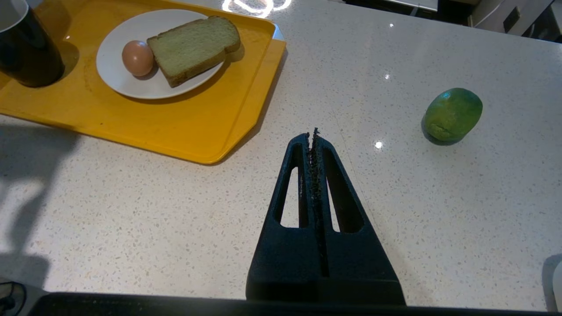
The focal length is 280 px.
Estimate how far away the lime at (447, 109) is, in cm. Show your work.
Physical size ~ 5.7 cm
Edges: (435, 97), (469, 131)
Size in the image = sqrt((469 - 435)**2 + (131 - 97)**2) = 48 px
Distance = focal length * physical size / size in the image = 280 * 5.7 / 48 = 33.2 cm
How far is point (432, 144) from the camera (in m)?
0.383
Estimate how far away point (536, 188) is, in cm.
35.8
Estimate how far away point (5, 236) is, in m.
0.308
